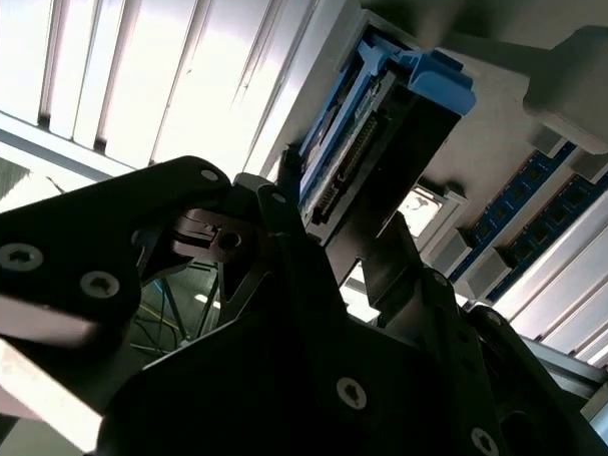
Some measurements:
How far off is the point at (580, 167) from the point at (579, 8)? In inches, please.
3.8 inches
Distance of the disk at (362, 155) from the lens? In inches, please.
4.6 inches
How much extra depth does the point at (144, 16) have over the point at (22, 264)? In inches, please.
7.0 inches
